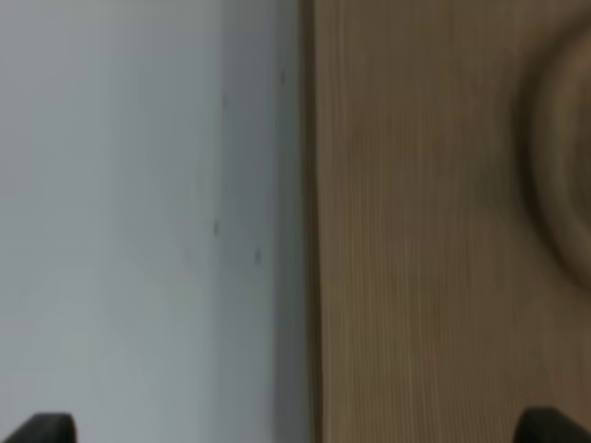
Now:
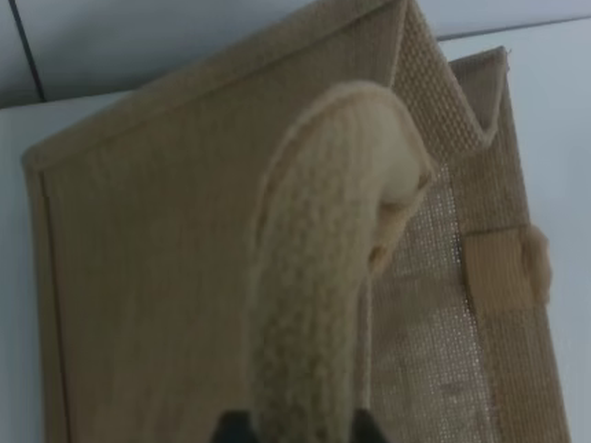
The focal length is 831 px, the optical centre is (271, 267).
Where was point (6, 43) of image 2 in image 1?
out of view
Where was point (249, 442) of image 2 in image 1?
on the gripper
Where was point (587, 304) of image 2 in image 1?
out of view
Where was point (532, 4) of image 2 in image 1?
out of view
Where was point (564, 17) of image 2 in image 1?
out of view
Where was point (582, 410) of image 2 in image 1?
out of view
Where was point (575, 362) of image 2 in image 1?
out of view
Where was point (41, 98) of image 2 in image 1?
out of view
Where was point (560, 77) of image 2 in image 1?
out of view
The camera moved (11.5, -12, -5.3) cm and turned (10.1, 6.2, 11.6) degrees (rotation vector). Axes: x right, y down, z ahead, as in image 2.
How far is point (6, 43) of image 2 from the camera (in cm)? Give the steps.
Match in image 1: out of view, so can't triangulate
Estimated depth ≈ 46.4 cm
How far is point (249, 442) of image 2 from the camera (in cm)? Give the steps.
Match in image 1: it moves with the camera, so can't triangulate
Estimated depth ≈ 10.7 cm
